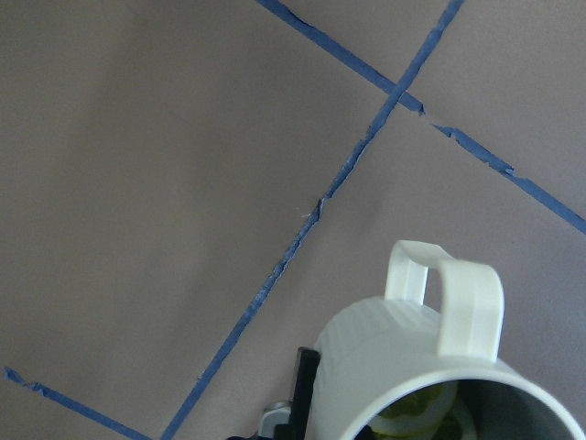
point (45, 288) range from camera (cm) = 37
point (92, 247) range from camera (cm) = 37
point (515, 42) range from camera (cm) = 35
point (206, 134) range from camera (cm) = 35
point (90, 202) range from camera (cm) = 36
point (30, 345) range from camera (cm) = 38
